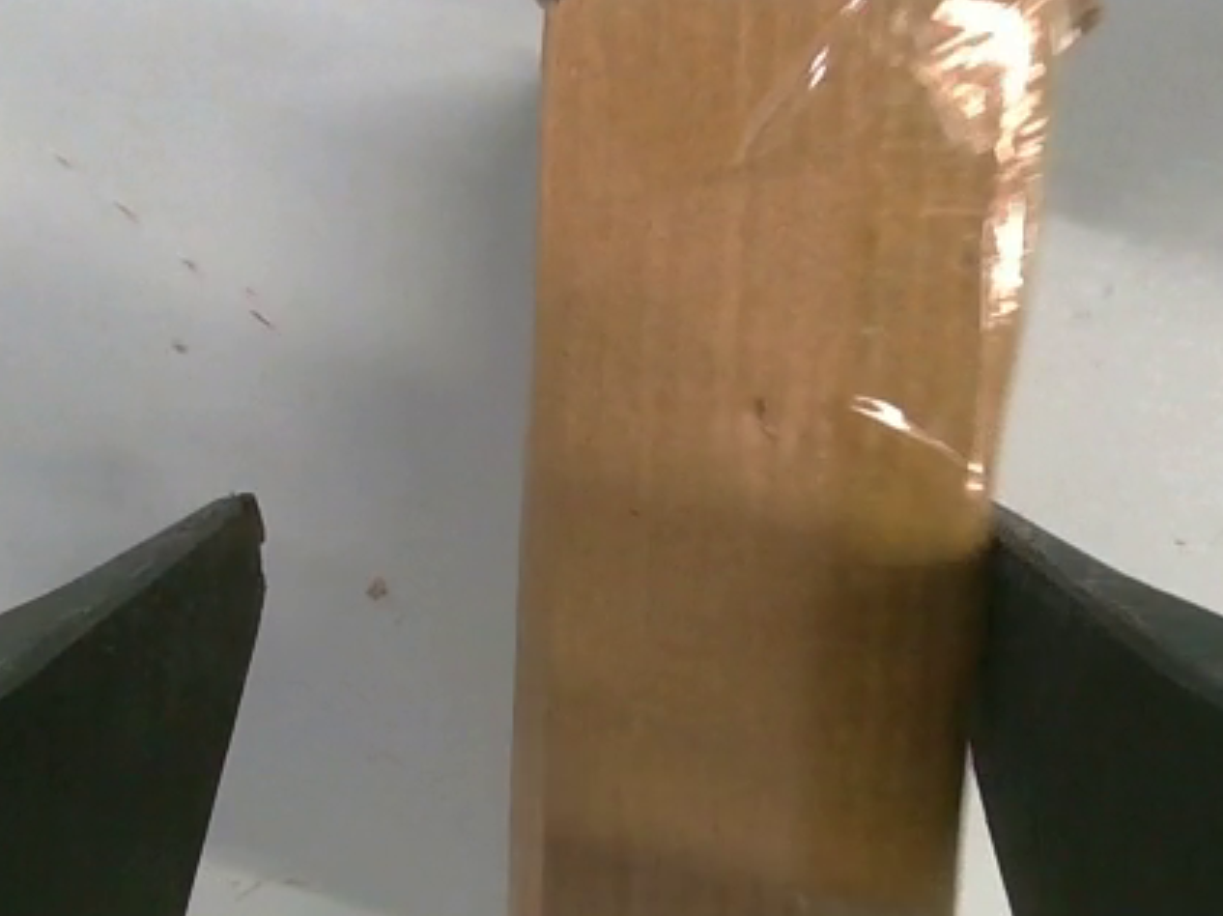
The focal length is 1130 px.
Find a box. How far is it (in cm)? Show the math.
Location: (795, 134)
Edge pixels: (525, 502), (988, 516)
Size in the image = √((988 - 525)² + (516 - 502)²) = 463 px
True size ≈ 4.8 cm
Distance from the camera = focal length · true size / size in the image = 1130 · 4.8 / 463 = 11.7 cm
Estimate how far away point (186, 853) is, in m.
0.118
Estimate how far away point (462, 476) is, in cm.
21.1
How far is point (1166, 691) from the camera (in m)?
0.089
